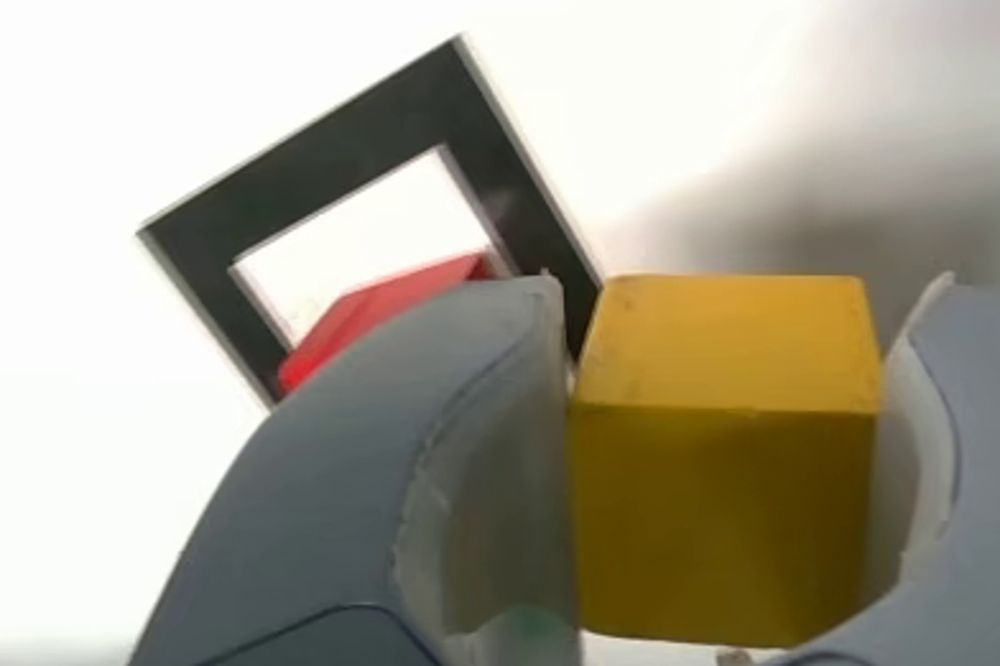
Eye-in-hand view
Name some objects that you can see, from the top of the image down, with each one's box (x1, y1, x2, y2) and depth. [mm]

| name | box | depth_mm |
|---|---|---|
| black square frame | [140, 38, 599, 406] | 217 |
| red block | [278, 253, 497, 396] | 228 |

